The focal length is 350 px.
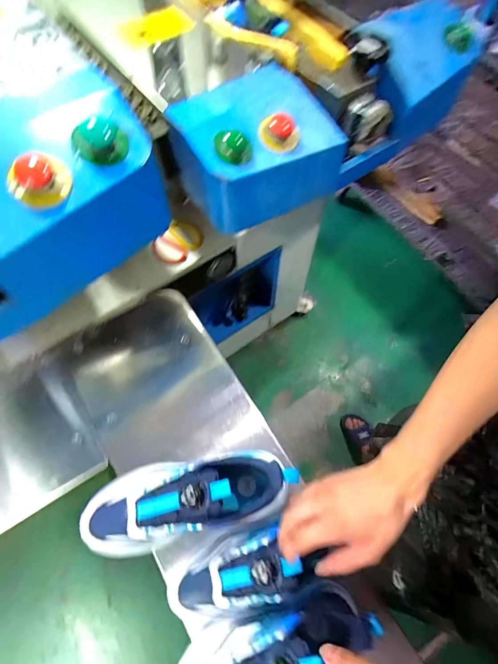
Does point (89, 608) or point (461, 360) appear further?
point (89, 608)

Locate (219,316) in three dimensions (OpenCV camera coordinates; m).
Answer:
(-0.097, -0.052, 1.152)

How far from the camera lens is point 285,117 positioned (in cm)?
49.1

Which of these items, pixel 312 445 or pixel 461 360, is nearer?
pixel 461 360

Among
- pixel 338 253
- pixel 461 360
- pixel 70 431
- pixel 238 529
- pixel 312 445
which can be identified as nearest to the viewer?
pixel 461 360

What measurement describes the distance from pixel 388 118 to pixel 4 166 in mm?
540

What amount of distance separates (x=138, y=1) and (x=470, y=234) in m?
1.225

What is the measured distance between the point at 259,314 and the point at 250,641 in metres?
0.917

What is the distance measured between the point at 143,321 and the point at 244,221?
11.42 inches

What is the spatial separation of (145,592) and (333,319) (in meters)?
1.174

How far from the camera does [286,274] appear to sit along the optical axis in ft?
3.709

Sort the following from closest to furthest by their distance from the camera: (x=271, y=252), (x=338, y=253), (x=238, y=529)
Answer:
(x=238, y=529) → (x=271, y=252) → (x=338, y=253)

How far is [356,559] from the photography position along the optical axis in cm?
33.7

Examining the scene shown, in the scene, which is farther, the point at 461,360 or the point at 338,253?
the point at 338,253

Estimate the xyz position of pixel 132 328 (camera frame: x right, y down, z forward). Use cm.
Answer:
(-23.7, -0.8, 70.4)

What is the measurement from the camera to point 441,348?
1351 millimetres

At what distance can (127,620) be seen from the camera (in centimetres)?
47.9

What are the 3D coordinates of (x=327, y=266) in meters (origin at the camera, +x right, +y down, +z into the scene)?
(0.345, -0.289, 1.524)

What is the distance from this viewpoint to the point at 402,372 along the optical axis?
1315 millimetres

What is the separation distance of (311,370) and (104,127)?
44.64 inches

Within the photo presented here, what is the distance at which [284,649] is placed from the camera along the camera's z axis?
36.8 centimetres

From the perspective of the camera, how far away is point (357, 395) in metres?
1.312

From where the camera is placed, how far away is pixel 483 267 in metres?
1.332
